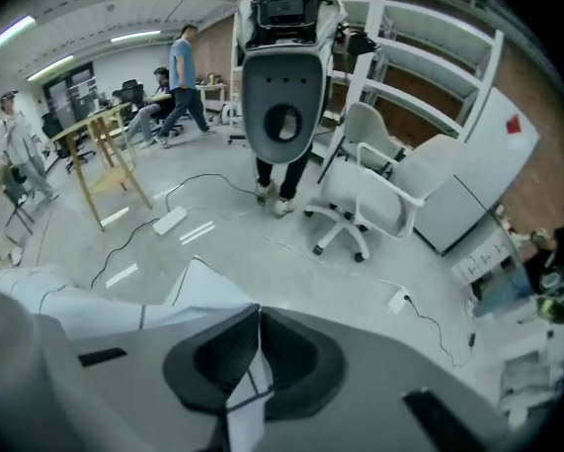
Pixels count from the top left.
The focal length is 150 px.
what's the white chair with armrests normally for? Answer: sitting at a desk
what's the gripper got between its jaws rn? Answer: white cloth with dark lines
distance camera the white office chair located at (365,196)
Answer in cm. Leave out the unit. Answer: 58.7
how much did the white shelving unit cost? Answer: can't tell from the photo
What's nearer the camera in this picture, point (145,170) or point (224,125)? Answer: point (145,170)
